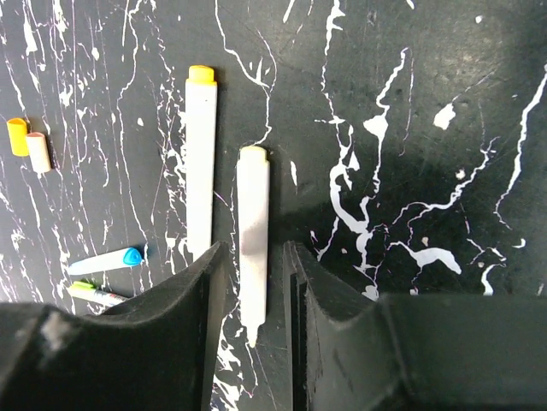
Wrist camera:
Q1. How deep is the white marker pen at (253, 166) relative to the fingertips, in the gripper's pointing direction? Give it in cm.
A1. 2.2

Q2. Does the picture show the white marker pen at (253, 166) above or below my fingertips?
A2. Above.

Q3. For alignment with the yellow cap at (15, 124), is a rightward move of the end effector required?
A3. No.

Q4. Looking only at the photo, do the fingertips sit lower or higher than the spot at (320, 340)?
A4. Higher.

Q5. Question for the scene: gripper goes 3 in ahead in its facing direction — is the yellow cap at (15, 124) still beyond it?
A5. Yes.

